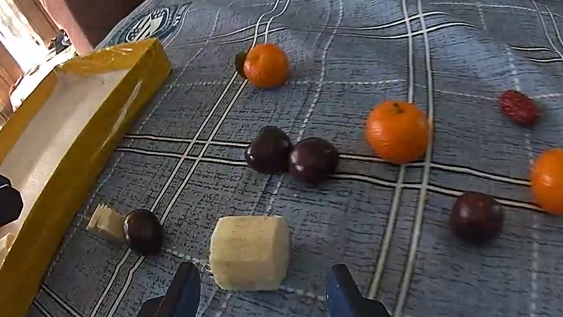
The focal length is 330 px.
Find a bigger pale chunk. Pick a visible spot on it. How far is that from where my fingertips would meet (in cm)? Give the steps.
Where the fingertips would meet: at (263, 276), depth ≈ 12.9 cm
Bigger pale chunk: at (250, 253), depth ≈ 14.4 cm
Ahead = object depth − fingertip depth = 14.4 − 12.9 = 1.5 cm
Right of the fingertips ≈ -0.6 cm
Down from the fingertips ≈ -0.6 cm
Straight-line distance = √(ahead² + right² + down²) = √(1.5² + (-0.6)² + (-0.6)²) = 1.7 cm
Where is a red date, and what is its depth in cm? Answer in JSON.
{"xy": [519, 108], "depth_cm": 15.4}
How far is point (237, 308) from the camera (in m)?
0.159
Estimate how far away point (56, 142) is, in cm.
32.9
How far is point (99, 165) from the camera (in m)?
0.260
